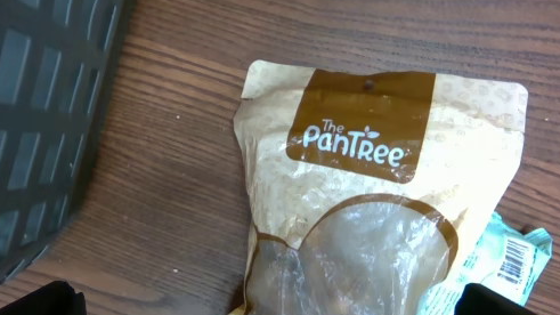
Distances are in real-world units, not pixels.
> How much is the distance from the spot at pixel 208,66 to the spot at pixel 428,304?
approx. 20.2 centimetres
> the depth at the spot at pixel 428,304?
approx. 22.0 centimetres
> i need the depth for the spot at pixel 185,23
approx. 24.8 centimetres
> Depth of the spot at pixel 388,77 from the viewer?
approx. 22.0 centimetres
> So how far away from us is the spot at pixel 542,273 in this picture?
approx. 24.7 centimetres
